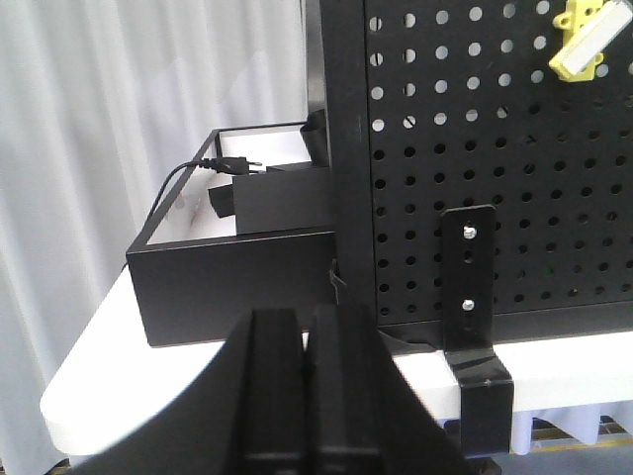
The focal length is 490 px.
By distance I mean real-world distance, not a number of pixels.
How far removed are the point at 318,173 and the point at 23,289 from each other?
0.970 metres

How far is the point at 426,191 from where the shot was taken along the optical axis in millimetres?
264

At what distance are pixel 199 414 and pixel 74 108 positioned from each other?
1003 millimetres

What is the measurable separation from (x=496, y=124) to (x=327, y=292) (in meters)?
0.146

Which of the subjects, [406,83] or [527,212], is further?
[527,212]

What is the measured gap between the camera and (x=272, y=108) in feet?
3.176

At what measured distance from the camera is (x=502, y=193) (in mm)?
266

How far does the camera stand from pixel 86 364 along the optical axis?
12.67 inches

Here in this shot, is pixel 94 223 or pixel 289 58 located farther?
pixel 94 223

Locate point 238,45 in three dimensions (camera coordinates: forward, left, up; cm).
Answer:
(92.2, 12.9, 32.2)

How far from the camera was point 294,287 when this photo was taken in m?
0.319

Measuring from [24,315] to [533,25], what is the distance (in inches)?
44.98

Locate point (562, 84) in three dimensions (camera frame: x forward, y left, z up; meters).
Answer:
(0.246, -0.127, 0.065)

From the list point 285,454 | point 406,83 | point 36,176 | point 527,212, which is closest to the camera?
point 285,454

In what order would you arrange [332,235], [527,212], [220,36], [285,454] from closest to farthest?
[285,454] → [527,212] → [332,235] → [220,36]

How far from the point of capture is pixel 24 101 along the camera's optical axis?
3.099 feet

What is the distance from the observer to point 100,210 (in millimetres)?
1021

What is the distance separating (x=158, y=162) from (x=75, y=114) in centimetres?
17.7

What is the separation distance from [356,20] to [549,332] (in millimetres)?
217

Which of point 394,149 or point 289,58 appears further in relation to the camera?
point 289,58

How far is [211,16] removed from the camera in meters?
0.897

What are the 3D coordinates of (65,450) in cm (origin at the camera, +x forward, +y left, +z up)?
(28.5, 14.0, -13.7)

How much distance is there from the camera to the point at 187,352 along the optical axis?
0.324 meters
